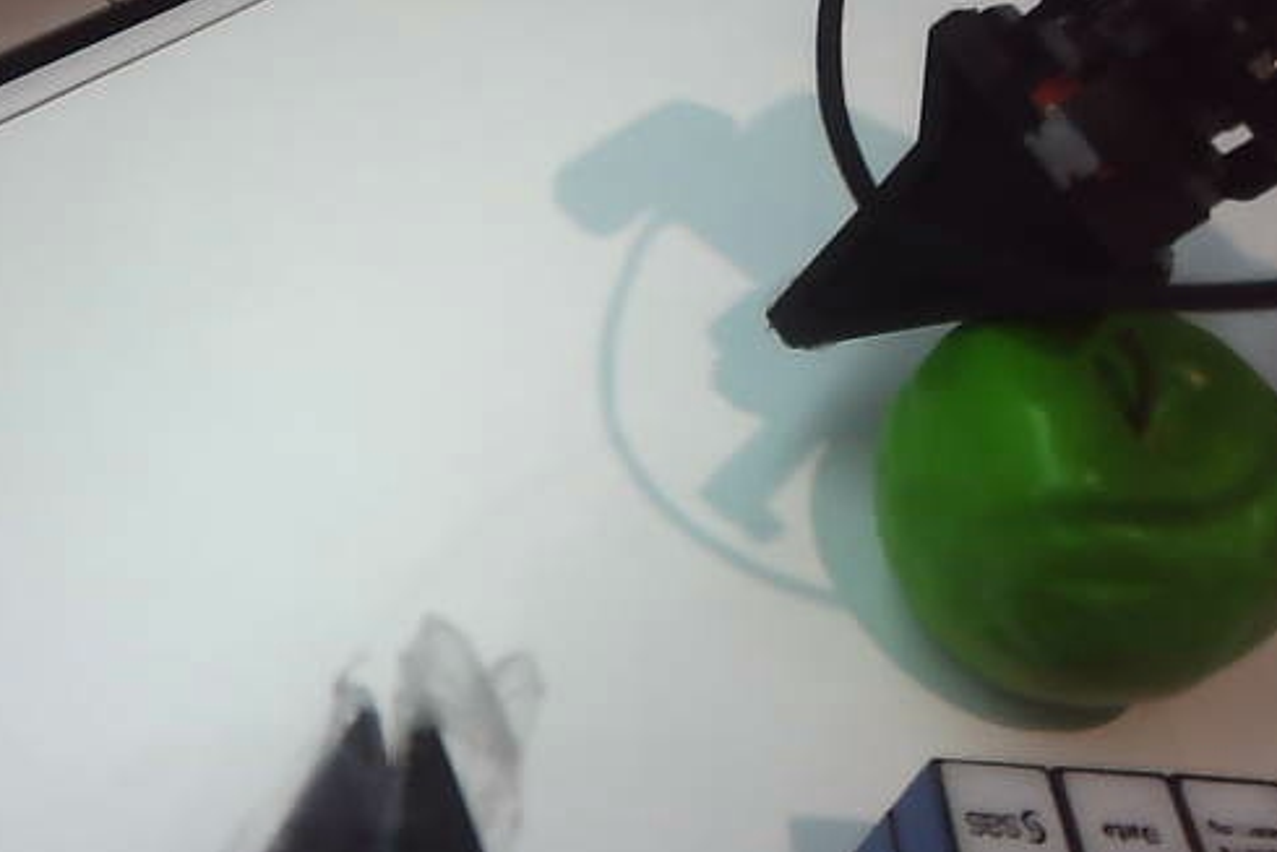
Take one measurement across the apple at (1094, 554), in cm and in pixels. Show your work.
Physical size: about 7.1 cm
Edges: (1094, 324), (1094, 704)
Size in the image = 704 - 324 = 380 px
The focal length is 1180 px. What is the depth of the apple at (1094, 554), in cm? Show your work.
Depth = focal length * physical size / size in the image = 1180 * 7.1 / 380 = 22.0 cm
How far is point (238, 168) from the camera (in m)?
0.34
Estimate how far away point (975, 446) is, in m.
0.23
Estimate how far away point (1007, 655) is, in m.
0.22
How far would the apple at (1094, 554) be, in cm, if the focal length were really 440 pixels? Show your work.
Depth = focal length * physical size / size in the image = 440 * 7.1 / 380 = 8.2 cm
